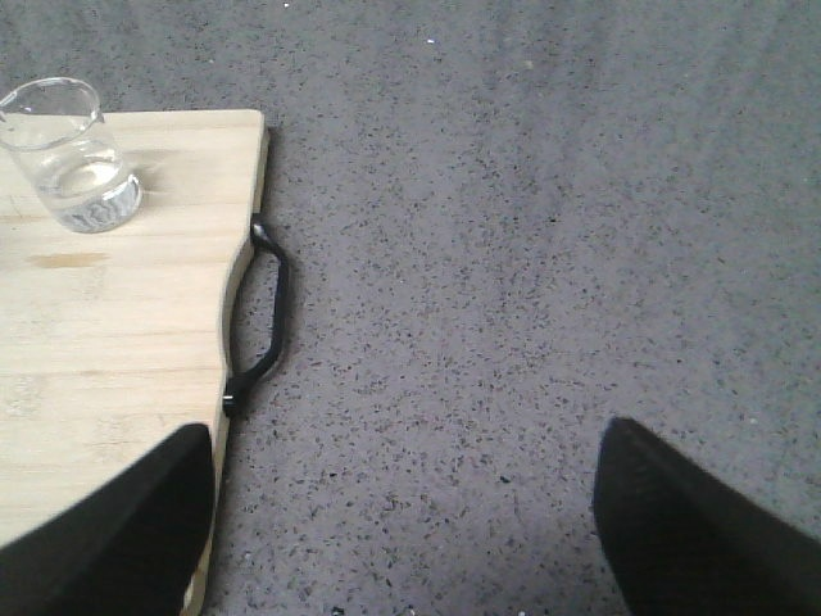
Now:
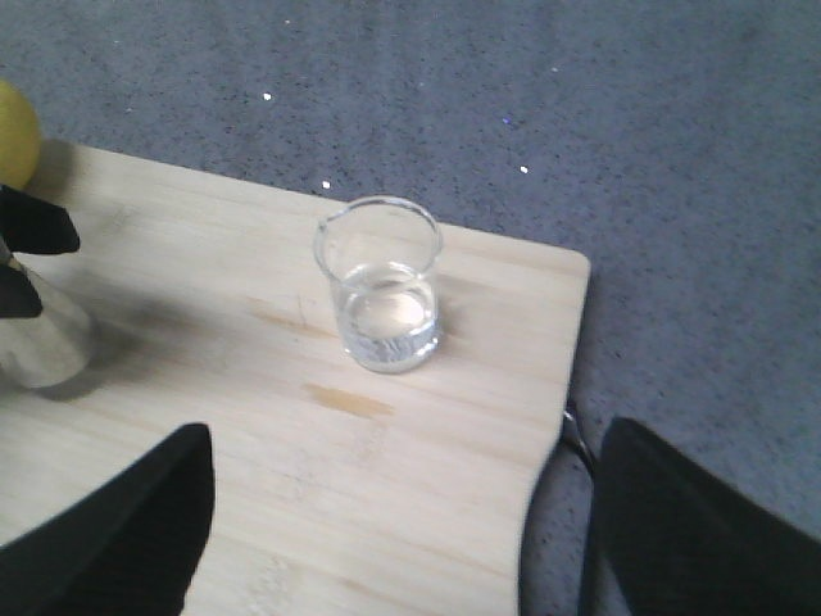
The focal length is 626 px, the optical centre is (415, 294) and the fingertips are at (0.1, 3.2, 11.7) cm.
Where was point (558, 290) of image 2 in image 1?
[238, 140]
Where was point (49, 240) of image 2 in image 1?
out of view
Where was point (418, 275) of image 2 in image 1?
[95, 141]
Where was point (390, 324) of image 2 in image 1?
[86, 188]
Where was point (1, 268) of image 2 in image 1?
out of view
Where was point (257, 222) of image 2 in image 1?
out of view
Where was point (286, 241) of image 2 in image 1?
out of view
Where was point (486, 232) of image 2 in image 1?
[175, 110]
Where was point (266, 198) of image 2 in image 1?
out of view
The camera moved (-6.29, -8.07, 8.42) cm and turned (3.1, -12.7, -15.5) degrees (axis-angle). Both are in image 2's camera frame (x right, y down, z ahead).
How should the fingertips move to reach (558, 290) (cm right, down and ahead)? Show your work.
Same point in image 1: (238, 140)
Lens distortion: small
Corrected for the turn = (238, 140) rotated by (-3.1, 12.7, 15.5) degrees = (421, 158)
Disparity in x = 421 - 558 = -137 px
Pixels from centre = 421 - 415 = 6 px
Depth = (focal length × move right - pixels from centre × move ahead) / disparity = (626 × (-6.29) - 6 × 8.42) / (-137) = (-3937.54 - 50.52) / (-137) = -3988.06 / (-137) = 29.1 cm
Right of the camera = (x - centre x) × depth / focal length = (558 - 415) × 29.1 / 626 = 6.6 cm
Down from the camera = (y - centre y) × depth / focal length = (290 - 294) × 29.1 / 626 = -0.2 cm
From the fingertips = (right, down, depth) - fingertips = (6.6, -0.2, 29.1) - (0.1, 3.2, 11.7) = (6.5, -3.4, 17.4) cm
If I closed now, would that point be between the fingertips? no
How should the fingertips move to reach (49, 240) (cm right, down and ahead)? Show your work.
Same point in image 1: out of view, so can't triangulate
Estimated depth ≈ 25.3 cm
Right of the camera ≈ -14.6 cm
Down from the camera ≈ -2.1 cm
From the fingertips = (right, down, depth) - fingertips = (-14.6, -2.1, 25.3) - (0.1, 3.2, 11.7) = (-14.7, -5.3, 13.6) cm
If I closed now, would that point be between the fingertips? no
